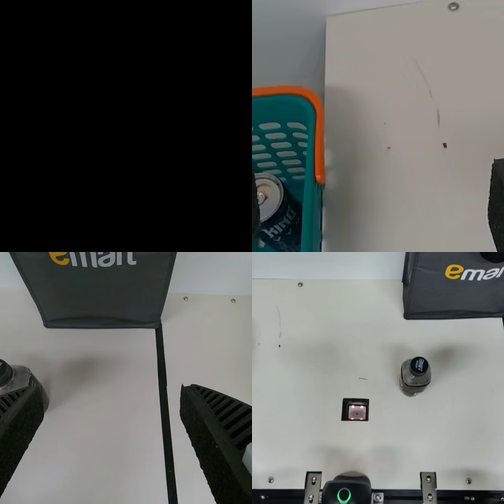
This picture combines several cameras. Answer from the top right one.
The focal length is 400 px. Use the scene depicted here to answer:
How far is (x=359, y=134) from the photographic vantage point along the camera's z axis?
1.420ft

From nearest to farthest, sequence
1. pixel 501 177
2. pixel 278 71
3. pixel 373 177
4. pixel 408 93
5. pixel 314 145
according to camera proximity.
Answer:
pixel 501 177
pixel 314 145
pixel 373 177
pixel 408 93
pixel 278 71

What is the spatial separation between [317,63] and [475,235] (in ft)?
1.206

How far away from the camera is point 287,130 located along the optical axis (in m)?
0.465

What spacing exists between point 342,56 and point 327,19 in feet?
0.239

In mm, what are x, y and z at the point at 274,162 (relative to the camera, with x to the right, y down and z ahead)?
(-133, 47, 520)

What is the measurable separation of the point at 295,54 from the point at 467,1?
25.7 centimetres

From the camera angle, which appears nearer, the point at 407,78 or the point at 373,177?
the point at 373,177

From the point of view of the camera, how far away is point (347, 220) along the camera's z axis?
1.257 ft

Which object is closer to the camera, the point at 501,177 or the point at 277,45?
the point at 501,177

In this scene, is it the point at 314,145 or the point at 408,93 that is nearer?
the point at 314,145

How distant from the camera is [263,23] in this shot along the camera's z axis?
1.787 feet

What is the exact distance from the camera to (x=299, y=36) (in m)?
0.564

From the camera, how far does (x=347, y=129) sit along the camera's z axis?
0.440m

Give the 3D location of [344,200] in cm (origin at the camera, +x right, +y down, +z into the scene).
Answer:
(-3.3, 7.4, 39.5)

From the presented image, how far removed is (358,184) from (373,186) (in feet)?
0.053

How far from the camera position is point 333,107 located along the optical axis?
0.458 meters

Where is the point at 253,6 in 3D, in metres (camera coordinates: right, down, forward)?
(-0.159, -0.153, 0.521)

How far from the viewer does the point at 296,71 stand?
2.039ft

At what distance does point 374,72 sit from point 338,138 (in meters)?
0.095

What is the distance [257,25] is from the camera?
0.546m

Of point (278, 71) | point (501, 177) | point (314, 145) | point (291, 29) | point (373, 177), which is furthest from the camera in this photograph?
point (278, 71)

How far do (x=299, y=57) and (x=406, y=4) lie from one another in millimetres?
180
